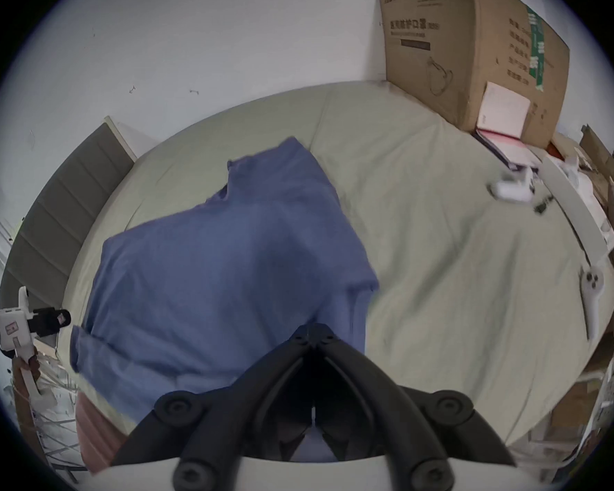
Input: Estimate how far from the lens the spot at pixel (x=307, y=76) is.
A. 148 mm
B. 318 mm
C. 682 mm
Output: C. 682 mm
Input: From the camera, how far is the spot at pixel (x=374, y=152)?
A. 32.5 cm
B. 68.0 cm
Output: A. 32.5 cm
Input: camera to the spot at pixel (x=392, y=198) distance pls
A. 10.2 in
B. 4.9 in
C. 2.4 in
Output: A. 10.2 in
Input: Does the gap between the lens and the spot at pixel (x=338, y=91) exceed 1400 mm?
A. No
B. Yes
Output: A. No
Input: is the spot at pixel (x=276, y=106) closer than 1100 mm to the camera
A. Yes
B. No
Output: A. Yes
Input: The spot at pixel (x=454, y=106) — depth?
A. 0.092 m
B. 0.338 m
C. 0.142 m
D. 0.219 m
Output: B. 0.338 m
